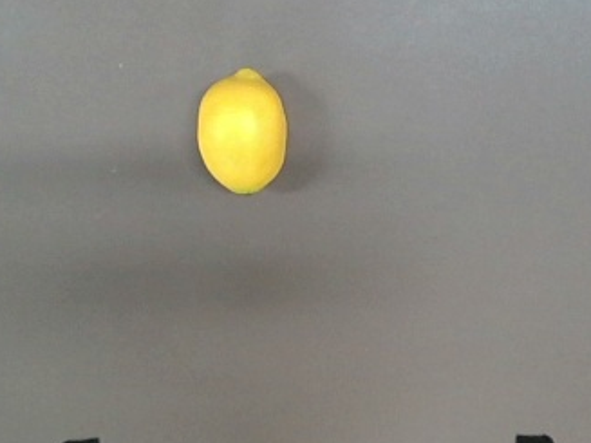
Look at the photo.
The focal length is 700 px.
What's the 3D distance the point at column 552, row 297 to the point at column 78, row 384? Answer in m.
0.408

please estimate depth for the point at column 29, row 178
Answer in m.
0.587

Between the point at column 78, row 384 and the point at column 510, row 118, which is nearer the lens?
point at column 510, row 118

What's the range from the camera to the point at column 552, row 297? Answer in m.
0.557

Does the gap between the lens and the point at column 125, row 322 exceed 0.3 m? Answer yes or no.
yes

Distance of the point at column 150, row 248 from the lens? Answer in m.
0.589

